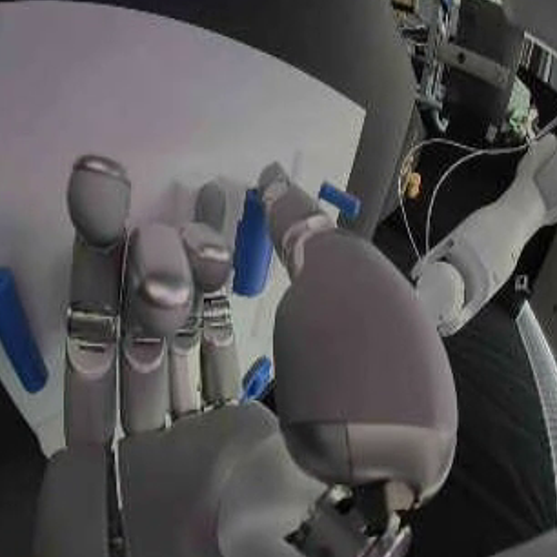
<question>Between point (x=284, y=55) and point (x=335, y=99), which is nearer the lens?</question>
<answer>Point (x=284, y=55).</answer>
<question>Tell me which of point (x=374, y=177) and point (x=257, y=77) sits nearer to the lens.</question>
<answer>Point (x=257, y=77).</answer>
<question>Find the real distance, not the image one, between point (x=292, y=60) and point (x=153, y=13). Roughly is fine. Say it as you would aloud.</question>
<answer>Eleven centimetres.</answer>
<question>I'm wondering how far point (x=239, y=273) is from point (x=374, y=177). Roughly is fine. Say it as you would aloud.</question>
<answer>Forty centimetres.</answer>
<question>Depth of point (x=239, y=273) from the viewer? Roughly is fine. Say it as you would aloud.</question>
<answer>Sixteen centimetres.</answer>
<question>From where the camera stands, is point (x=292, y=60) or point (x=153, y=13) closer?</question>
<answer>Point (x=153, y=13).</answer>
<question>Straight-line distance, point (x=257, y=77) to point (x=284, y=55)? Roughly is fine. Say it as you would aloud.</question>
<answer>Three centimetres.</answer>
